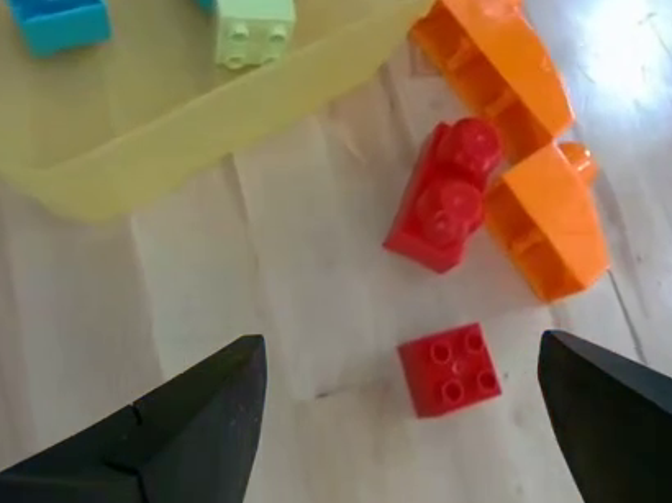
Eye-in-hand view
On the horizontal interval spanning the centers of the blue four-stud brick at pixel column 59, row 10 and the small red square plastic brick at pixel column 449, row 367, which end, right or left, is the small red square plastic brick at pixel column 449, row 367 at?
right
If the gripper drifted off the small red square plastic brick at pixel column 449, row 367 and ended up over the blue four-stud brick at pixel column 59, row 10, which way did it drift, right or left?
left
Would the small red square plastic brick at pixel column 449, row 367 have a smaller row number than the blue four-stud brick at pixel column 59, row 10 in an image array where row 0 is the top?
no
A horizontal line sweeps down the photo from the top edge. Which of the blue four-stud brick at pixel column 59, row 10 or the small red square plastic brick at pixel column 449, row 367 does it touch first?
the blue four-stud brick
